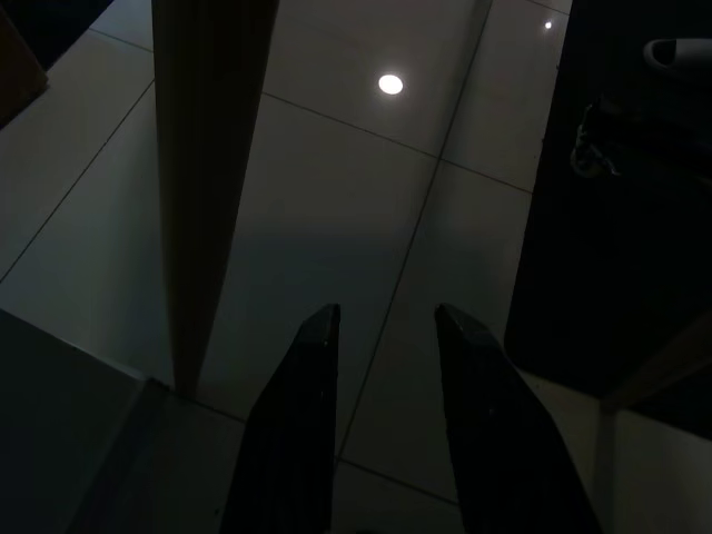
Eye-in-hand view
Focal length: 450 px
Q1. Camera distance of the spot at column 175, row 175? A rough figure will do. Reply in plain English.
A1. 24 cm, roughly.

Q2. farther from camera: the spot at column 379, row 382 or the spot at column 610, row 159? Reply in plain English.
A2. Probably the spot at column 610, row 159.

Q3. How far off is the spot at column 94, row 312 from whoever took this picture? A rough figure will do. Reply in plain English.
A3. The depth is 69 cm.

